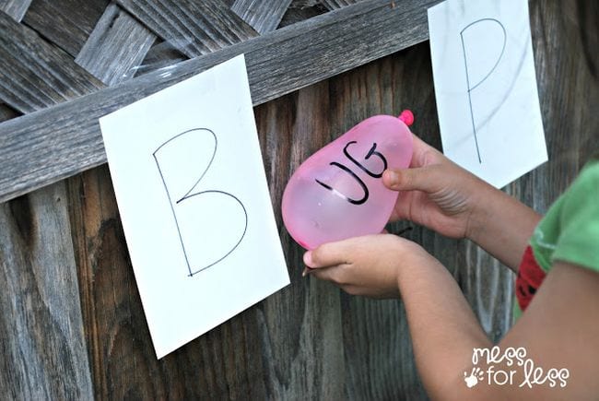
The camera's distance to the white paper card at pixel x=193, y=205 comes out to 1.2 meters.
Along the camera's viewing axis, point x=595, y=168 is 1.0 meters out.
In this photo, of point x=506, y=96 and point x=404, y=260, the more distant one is point x=506, y=96.
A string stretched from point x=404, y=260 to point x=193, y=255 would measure 0.2 meters.
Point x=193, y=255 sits 1.2 meters from the camera.
